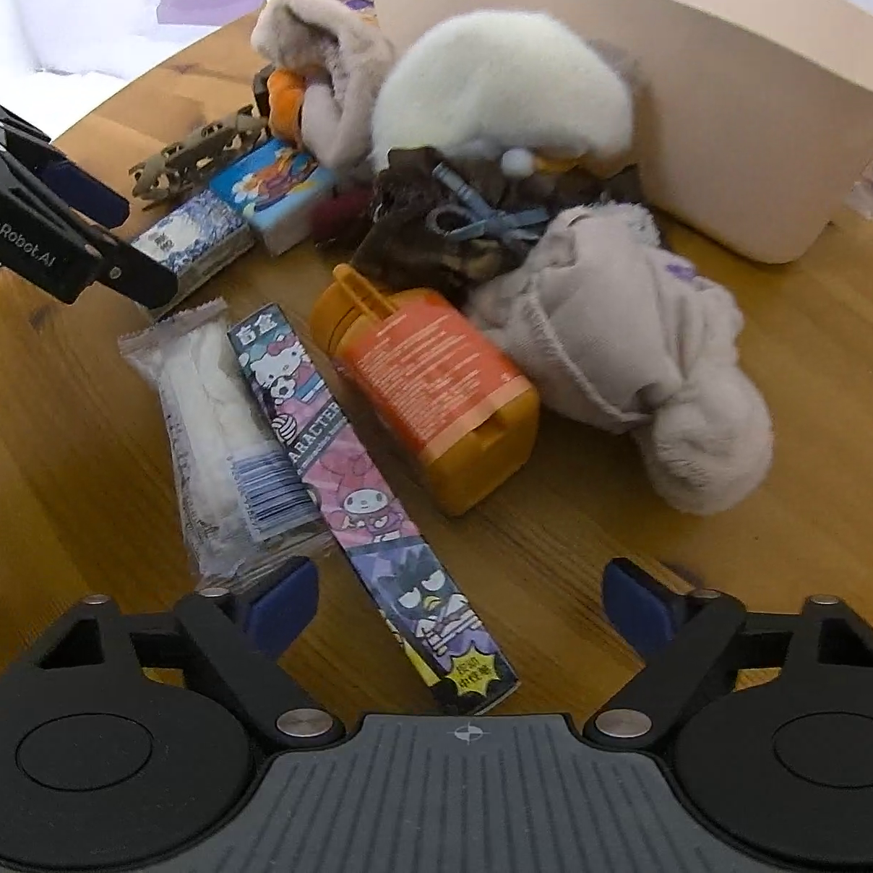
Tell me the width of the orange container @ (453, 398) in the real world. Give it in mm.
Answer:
39
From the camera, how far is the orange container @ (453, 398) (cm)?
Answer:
15.7
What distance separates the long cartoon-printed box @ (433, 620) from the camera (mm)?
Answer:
148
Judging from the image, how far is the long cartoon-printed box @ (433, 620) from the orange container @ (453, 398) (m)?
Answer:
0.065
